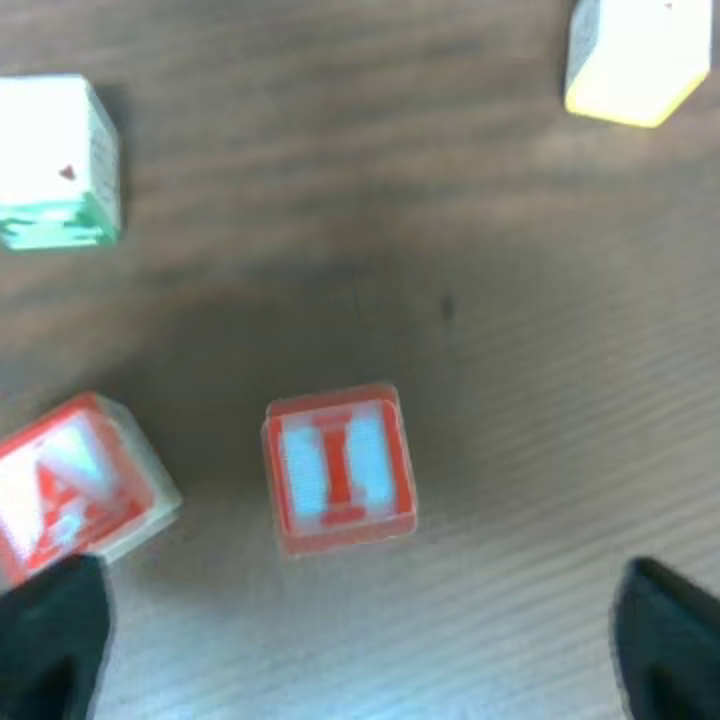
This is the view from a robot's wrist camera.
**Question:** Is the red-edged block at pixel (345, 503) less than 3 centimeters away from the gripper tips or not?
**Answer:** No.

